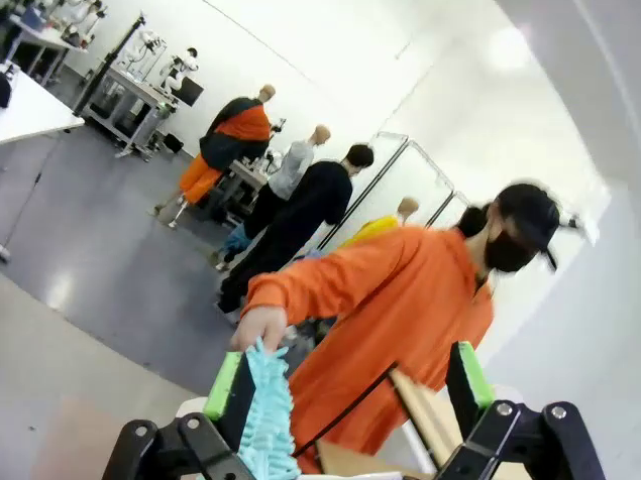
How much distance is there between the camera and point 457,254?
80.6 cm

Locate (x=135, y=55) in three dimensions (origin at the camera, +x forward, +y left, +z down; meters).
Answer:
(3.952, 2.429, -2.431)

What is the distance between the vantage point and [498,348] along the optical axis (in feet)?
6.385

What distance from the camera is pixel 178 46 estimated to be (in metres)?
5.059

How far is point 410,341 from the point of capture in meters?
0.774

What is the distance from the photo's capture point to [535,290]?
193.3 cm

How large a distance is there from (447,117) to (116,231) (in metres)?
5.533

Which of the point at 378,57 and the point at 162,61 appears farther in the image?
the point at 378,57

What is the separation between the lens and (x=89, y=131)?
382.3cm

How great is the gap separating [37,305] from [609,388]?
4.445m

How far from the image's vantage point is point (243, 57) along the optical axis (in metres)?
5.316

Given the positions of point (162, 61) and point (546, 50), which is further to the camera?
point (162, 61)

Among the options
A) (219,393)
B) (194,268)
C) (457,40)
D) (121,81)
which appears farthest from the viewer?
(457,40)

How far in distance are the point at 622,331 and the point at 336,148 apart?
16.544ft

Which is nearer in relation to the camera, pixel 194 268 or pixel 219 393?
pixel 219 393

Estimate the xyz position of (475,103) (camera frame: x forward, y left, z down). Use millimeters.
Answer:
(5866, -2795, -2472)

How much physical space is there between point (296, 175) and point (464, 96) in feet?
14.333

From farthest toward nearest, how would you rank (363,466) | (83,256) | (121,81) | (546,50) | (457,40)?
(457,40)
(121,81)
(83,256)
(546,50)
(363,466)

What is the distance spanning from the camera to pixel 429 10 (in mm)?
5299

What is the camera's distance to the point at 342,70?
5.593 meters

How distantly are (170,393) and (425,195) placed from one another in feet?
10.791

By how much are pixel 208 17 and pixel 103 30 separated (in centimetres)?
185.4

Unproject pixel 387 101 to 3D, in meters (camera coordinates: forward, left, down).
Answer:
(5.890, -1.138, -2.380)
